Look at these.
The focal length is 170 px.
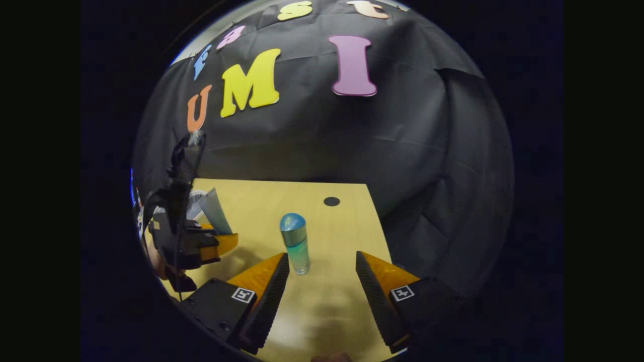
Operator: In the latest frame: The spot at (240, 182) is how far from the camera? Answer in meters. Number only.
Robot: 0.72
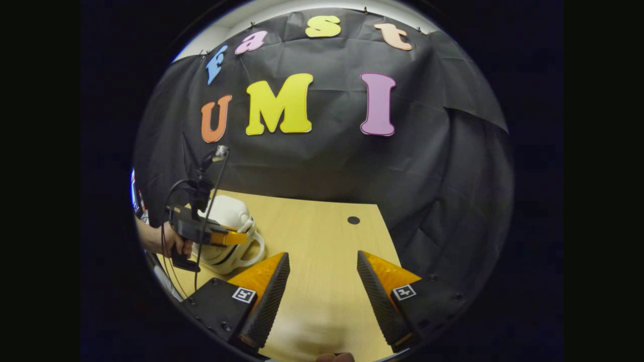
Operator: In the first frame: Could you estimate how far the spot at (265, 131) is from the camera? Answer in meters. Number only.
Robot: 0.61
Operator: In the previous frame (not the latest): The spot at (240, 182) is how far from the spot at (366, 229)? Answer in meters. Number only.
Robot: 0.64
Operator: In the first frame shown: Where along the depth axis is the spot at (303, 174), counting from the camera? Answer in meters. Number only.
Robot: 0.69
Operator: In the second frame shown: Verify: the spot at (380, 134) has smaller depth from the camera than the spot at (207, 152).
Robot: Yep.
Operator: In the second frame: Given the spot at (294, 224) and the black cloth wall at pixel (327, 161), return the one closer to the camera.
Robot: spot at (294, 224)
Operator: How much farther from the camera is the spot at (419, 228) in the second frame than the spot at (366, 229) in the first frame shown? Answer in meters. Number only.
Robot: 0.51
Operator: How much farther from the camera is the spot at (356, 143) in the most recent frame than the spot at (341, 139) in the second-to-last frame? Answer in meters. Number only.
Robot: 0.10
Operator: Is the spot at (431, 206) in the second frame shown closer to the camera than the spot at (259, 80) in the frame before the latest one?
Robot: Nope.
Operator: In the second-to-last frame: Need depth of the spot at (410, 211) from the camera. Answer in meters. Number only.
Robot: 0.75
